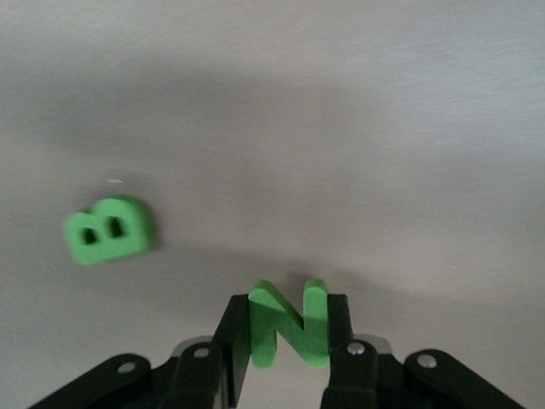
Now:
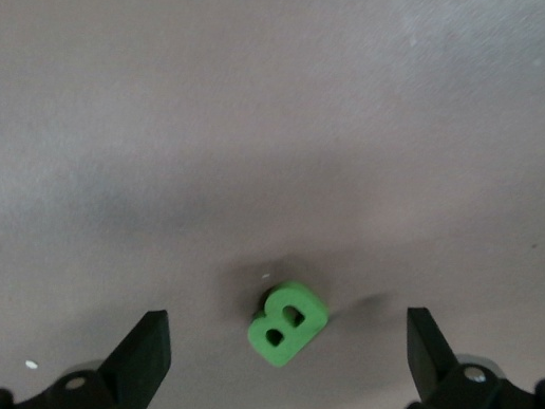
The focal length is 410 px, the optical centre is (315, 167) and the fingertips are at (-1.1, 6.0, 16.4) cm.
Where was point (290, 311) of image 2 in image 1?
[114, 222]
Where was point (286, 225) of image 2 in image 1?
[158, 148]
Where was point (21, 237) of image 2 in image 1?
out of view
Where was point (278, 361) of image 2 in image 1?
[80, 259]
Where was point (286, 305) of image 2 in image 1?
[114, 216]
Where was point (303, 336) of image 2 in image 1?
[115, 250]
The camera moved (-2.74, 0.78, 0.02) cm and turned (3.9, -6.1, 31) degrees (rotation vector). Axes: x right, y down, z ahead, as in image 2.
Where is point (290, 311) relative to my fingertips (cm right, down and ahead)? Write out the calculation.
In image 1: (114, 222)
Lens distortion: small
With the camera's turn undone = (114, 222) rotated by (-3.9, 6.1, -31) degrees = (223, 330)
Parallax in x = 223 - 290 = -67 px
Pixels from centre = 223 - 315 = -92 px
Depth = (focal length × move right - pixels from centre × move ahead) / parallax = (410 × (-2.74) - (-92) × 0.02) / (-67) = (-1123.4 - (-1.84)) / (-67) = -1121.56 / (-67) = 16.7 cm
Right of the camera = (x - centre x) × depth / focal length = (290 - 315) × 16.7 / 410 = -1.0 cm
Down from the camera = (y - centre y) × depth / focal length = (311 - 167) × 16.7 / 410 = 5.9 cm
From the fingertips = (right, down, depth) - fingertips = (-1.0, 5.9, 16.7) - (-1.1, 6.0, 16.4) = (0.1, -0.1, 0.3) cm
Between the fingers? yes
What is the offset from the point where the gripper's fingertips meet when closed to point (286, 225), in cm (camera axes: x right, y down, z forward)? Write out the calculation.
In image 1: (158, 148)
Lens distortion: small
With the camera's turn undone = (158, 148) rotated by (-3.9, 6.1, -31) degrees = (223, 245)
Parallax in x = 223 - 286 = -63 px
Pixels from centre = 223 - 315 = -92 px
Depth = (focal length × move right - pixels from centre × move ahead) / parallax = (410 × (-2.74) - (-92) × 0.02) / (-63) = (-1123.4 - (-1.84)) / (-63) = -1121.56 / (-63) = 17.8 cm
Right of the camera = (x - centre x) × depth / focal length = (286 - 315) × 17.8 / 410 = -1.3 cm
Down from the camera = (y - centre y) × depth / focal length = (225 - 167) × 17.8 / 410 = 2.5 cm
From the fingertips = (right, down, depth) - fingertips = (-1.3, 2.5, 17.8) - (-1.1, 6.0, 16.4) = (-0.2, -3.5, 1.4) cm
Between the fingers? no
